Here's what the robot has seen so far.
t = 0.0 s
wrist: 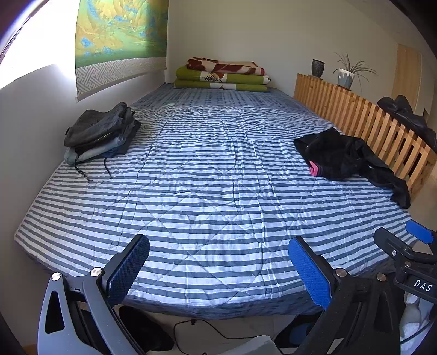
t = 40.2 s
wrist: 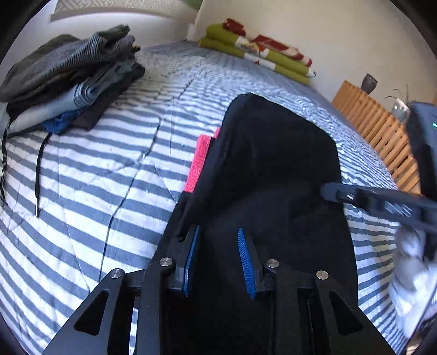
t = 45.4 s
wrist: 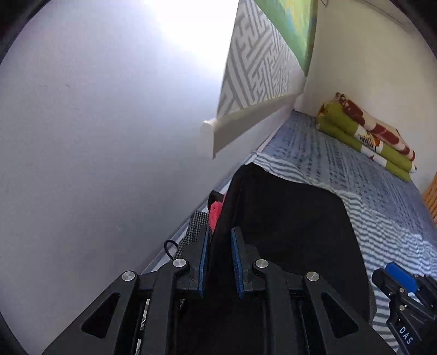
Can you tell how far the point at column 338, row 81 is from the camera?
~0.892 m
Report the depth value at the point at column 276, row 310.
~0.040 m
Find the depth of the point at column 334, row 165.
~0.575 m
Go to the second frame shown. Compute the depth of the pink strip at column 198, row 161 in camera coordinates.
~0.167 m
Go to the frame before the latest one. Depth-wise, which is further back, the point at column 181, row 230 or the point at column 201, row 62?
the point at column 201, row 62
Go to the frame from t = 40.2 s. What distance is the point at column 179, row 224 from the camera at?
~0.126 m
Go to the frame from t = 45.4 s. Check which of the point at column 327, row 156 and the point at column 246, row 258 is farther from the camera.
the point at column 327, row 156
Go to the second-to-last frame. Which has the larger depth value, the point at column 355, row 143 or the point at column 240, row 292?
the point at column 355, row 143
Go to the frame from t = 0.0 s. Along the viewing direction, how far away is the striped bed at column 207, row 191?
~0.425 m
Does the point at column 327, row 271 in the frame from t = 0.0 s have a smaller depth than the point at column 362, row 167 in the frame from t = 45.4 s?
yep
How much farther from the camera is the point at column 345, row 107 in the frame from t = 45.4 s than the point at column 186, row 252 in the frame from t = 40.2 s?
0.636 m
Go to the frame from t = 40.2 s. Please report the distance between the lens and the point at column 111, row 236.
~0.110 m
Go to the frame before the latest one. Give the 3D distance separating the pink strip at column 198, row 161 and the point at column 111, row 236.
~0.108 m
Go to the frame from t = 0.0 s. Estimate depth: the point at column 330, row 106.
~0.934 m
